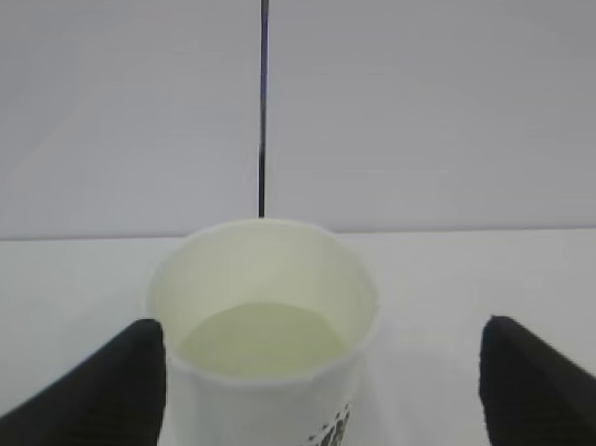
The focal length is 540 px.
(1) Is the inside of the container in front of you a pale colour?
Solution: Yes, its inside is a pale, off-white colour.
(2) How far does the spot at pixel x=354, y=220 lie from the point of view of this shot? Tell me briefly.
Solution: It's about 44.5 cm away.
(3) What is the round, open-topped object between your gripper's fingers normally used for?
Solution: It is normally used for holding drinks.
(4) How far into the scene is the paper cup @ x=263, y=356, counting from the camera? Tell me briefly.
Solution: Estimated at 21.1 cm.
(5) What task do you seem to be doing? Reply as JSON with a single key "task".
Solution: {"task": "reaching to grasp a cup"}
